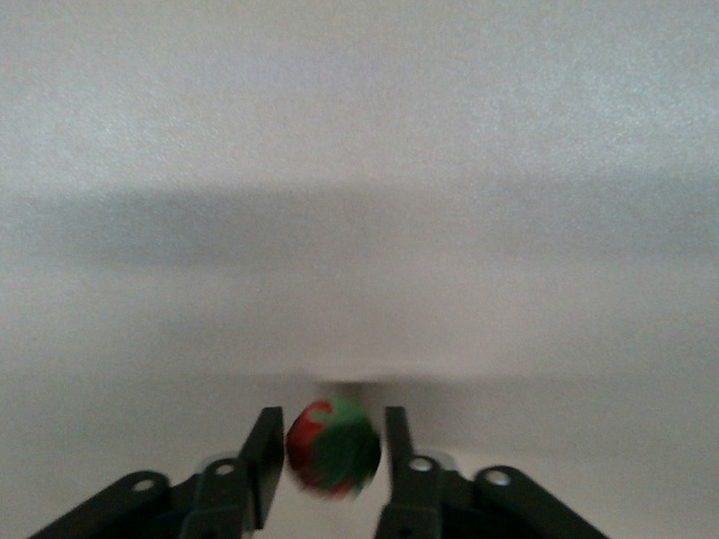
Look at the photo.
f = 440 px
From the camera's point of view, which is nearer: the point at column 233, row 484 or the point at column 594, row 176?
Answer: The point at column 233, row 484.
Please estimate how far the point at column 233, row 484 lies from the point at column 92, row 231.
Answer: About 4.8 inches apart.
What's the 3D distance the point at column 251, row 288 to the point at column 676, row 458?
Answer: Around 7.4 inches.
